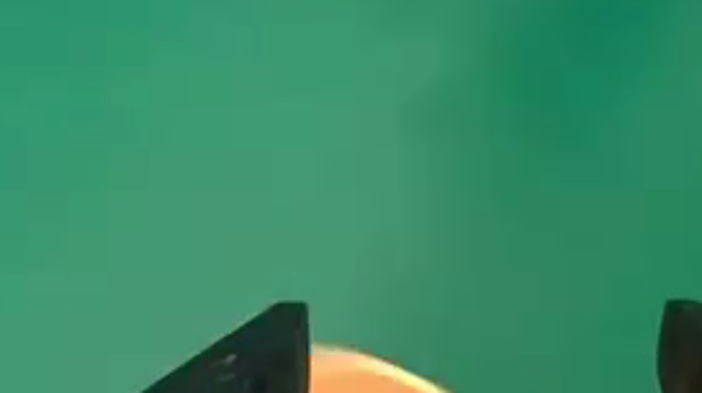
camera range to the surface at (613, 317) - 289 mm
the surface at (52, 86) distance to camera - 292 mm
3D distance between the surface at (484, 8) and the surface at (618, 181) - 84 mm
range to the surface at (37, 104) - 289 mm
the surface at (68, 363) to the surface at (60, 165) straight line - 66 mm
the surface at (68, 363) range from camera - 262 mm
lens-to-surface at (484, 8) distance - 324 mm
